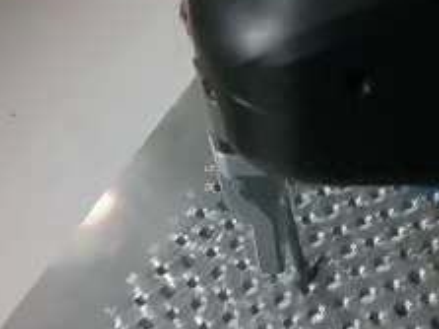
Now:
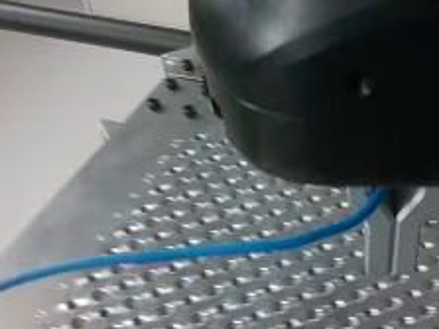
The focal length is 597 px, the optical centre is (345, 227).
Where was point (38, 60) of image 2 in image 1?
out of view
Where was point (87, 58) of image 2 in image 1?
out of view
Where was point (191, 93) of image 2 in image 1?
out of view
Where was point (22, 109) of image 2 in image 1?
out of view
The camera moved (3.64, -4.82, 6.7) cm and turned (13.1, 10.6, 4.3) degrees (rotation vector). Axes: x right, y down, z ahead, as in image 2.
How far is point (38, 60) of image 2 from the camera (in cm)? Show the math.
In image 1: out of view, so can't triangulate
Estimated depth ≈ 179.0 cm
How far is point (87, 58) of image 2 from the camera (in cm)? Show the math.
In image 1: out of view, so can't triangulate
Estimated depth ≈ 180.0 cm
